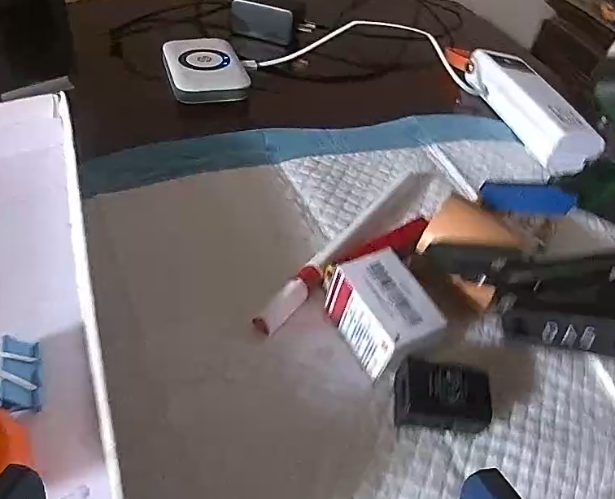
* **the point at column 564, row 139 observed depth:** 0.381 m
* **farther of the point at column 370, row 54 and the point at column 22, row 422:** the point at column 370, row 54
* **camera depth of the point at column 160, row 475:** 0.178 m
* **the point at column 321, row 316 distance from viewpoint:** 0.247 m
* **the point at column 307, row 438 depth (from camera):** 0.202 m
* **the point at column 122, row 284 depth estimate:** 0.238 m
* **the point at column 22, row 422 → the point at column 370, row 54 length:** 0.451 m
